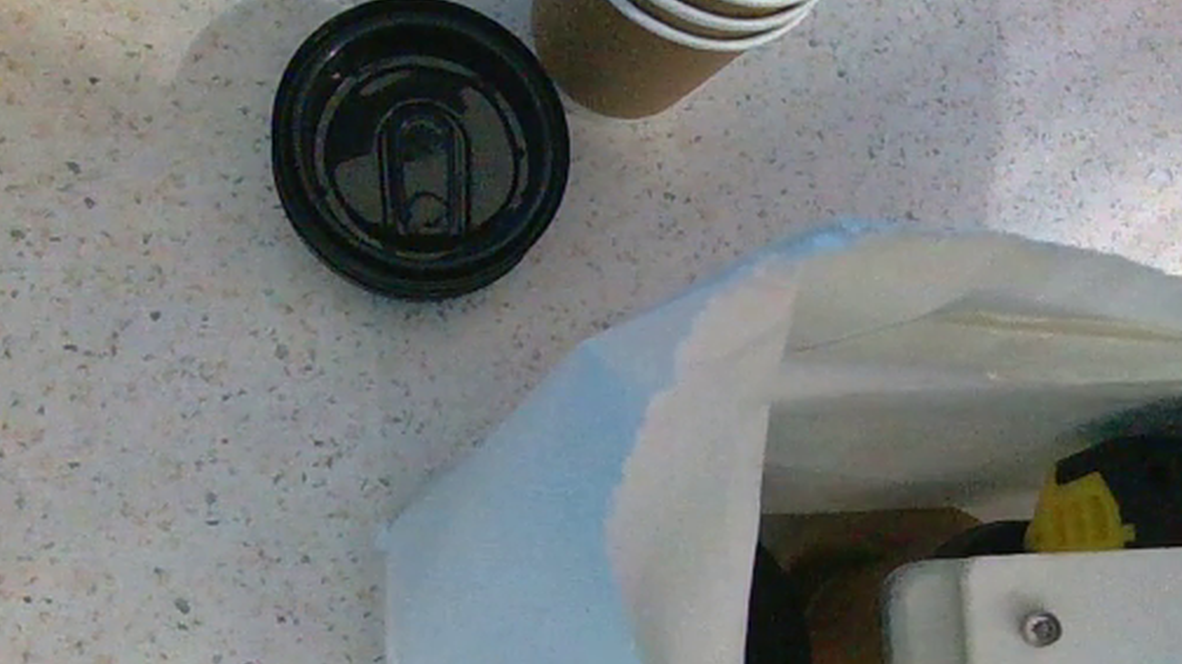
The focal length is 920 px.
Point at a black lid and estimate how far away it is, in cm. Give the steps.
Position in the image: (420, 139)
Edge pixels: (273, 147), (568, 147)
Size in the image = 568 - 273 = 295 px
Physical size ≈ 9.1 cm
Distance = focal length · physical size / size in the image = 920 · 9.1 / 295 = 28.4 cm
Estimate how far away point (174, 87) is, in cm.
29.8
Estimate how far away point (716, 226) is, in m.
0.363
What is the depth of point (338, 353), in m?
0.307
